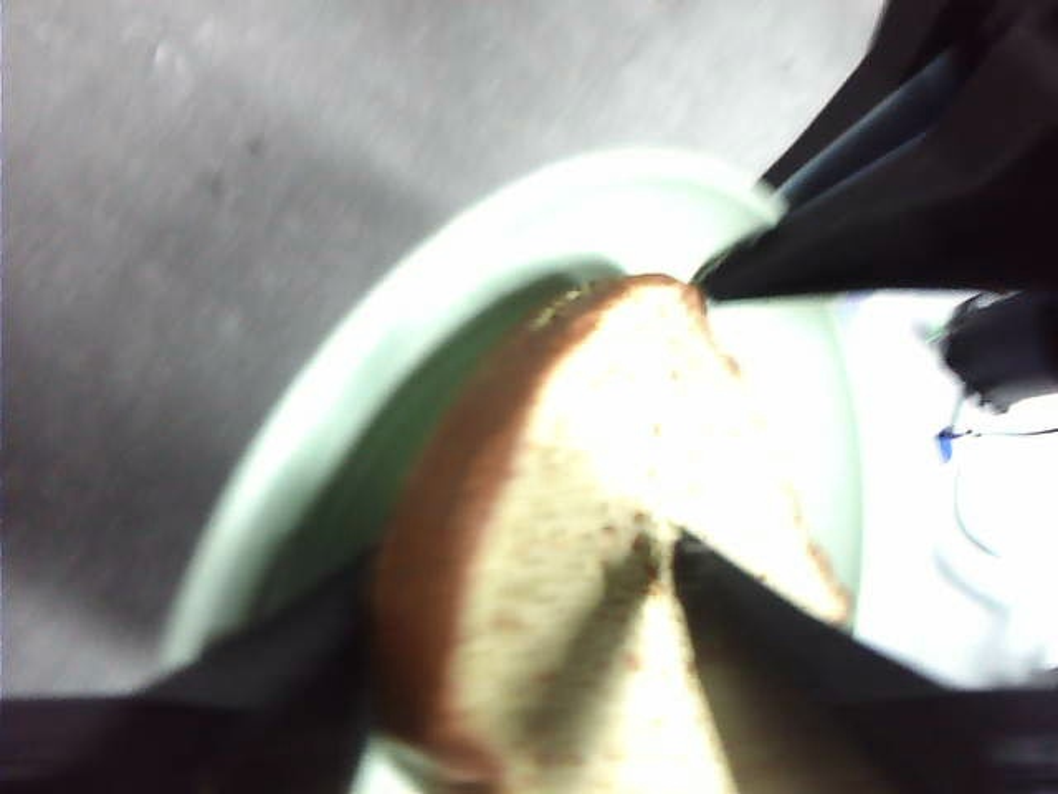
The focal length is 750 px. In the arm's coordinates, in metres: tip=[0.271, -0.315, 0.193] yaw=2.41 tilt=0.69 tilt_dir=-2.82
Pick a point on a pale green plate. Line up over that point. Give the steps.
Pale green plate: at (306, 497)
Spot straight below the gripper: (540, 549)
Offset right in the image ≈ -0.041 m
Offset up in the image ≈ 0.007 m
Image right, in the arm's axes = (cos(yaw), sin(yaw)) = (cos(2.41), sin(2.41)) = (-0.744, 0.668)
Image up, in the arm's axes = (-sin(yaw), cos(yaw)) = (-0.668, -0.744)
Move = offset right × image right + offset up × image up = -0.041 × (-0.744, 0.668) + 0.007 × (-0.668, -0.744) = (0.026, -0.033) m
Target = tip + move = (0.271, -0.315) + (0.026, -0.033) = (0.297, -0.348) m
Distance to move = √(0.026² + (-0.033)²) = 0.042 m
Already lined up (within 0.02 m)? 0.042 ≥ 0.02, so no
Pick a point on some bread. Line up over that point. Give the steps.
Bread: at (538, 670)
Spot straight below the gripper: (540, 549)
Offset right in the image ≈ -0.009 m
Offset up in the image ≈ -0.017 m
Image right, in the arm's axes = (cos(yaw), sin(yaw)) = (cos(2.41), sin(2.41)) = (-0.744, 0.668)
Image up, in the arm's axes = (-sin(yaw), cos(yaw)) = (-0.668, -0.744)
Move = offset right × image right + offset up × image up = -0.009 × (-0.744, 0.668) + (-0.017) × (-0.668, -0.744) = (0.018, 0.007) m
Target = tip + move = (0.271, -0.315) + (0.018, 0.007) = (0.289, -0.308) m
Distance to move = √(0.018² + 0.007²) = 0.019 m
Already lined up (within 0.02 m)? 0.019 < 0.02, so yes
